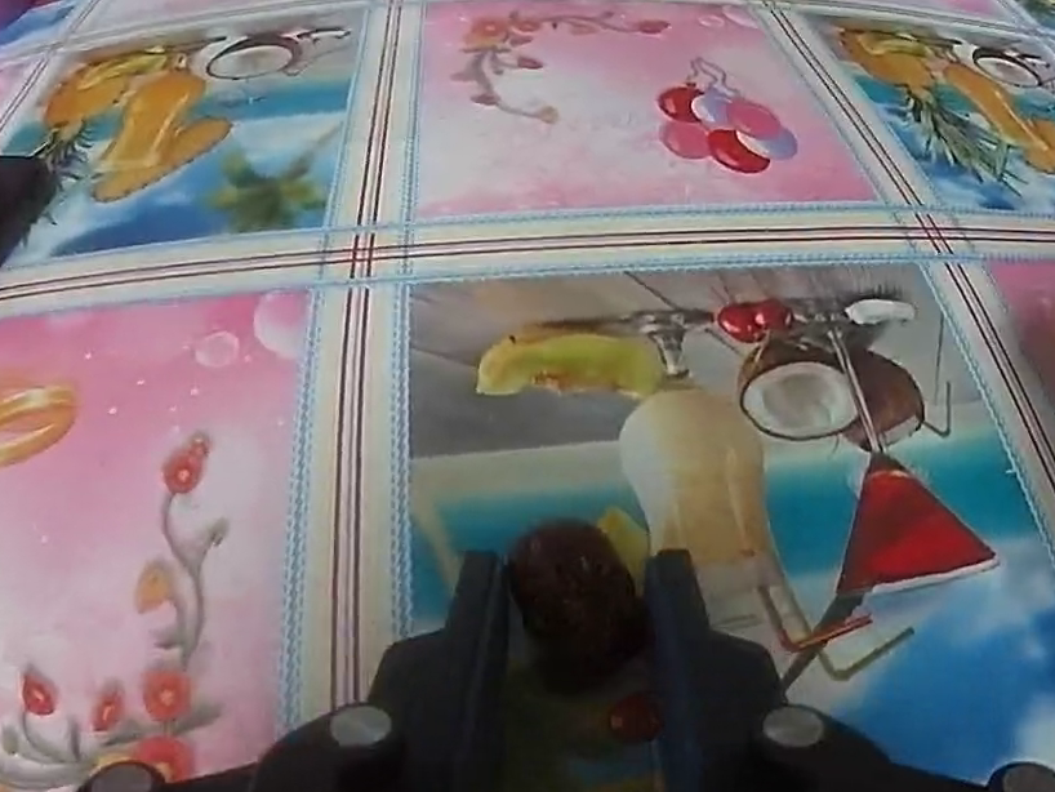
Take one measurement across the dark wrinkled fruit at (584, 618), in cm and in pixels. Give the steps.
Physical size ≈ 2.7 cm
Edges: (551, 521), (605, 678)
Size in pixels = √((605 - 551)² + (678 - 521)²) = 166 px
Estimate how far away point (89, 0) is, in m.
0.285
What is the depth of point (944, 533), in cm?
14.0
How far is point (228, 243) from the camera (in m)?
0.181
